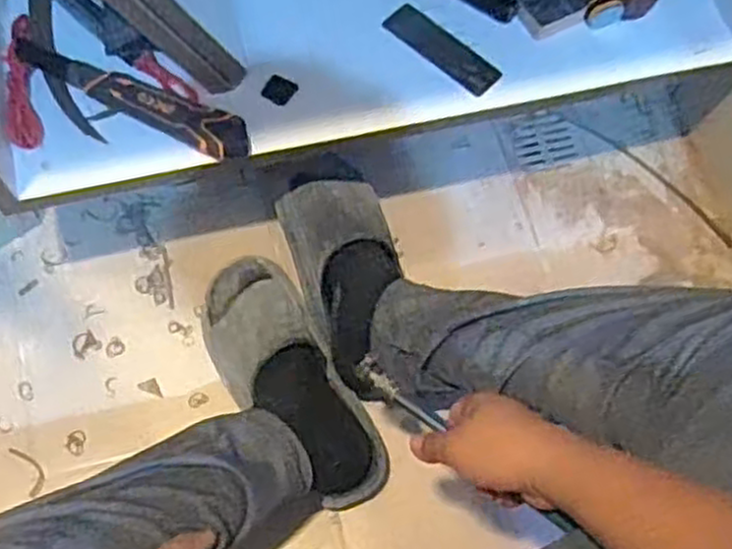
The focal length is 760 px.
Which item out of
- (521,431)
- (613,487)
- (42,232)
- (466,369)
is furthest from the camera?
(42,232)

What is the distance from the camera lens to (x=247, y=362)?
2.502 feet

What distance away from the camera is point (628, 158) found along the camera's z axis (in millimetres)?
988

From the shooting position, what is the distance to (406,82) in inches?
31.80

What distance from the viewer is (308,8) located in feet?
2.745

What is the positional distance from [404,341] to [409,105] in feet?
0.828

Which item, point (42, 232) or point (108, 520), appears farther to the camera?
point (42, 232)

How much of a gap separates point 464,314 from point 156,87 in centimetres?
38.9

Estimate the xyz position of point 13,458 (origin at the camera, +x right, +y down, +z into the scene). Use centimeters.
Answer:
(-37.4, 19.6, 77.4)

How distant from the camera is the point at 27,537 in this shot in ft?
1.677

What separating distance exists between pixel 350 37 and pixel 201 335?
1.183 ft

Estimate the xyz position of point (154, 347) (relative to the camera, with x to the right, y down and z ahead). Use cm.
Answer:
(-23.8, 8.3, 83.6)

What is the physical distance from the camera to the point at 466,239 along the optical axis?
91.7 centimetres

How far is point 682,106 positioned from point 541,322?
1.597ft

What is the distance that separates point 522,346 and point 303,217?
293 millimetres

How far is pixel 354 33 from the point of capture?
828mm

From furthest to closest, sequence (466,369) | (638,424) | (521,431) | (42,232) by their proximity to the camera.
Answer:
(42,232), (466,369), (638,424), (521,431)

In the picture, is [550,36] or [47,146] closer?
[47,146]

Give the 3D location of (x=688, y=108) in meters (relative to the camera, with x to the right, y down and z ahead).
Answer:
(0.395, -0.202, 0.977)

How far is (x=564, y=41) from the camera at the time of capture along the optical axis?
0.834 meters

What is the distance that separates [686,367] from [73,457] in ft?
1.959

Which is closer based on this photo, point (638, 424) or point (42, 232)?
point (638, 424)

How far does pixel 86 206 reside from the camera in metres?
0.908
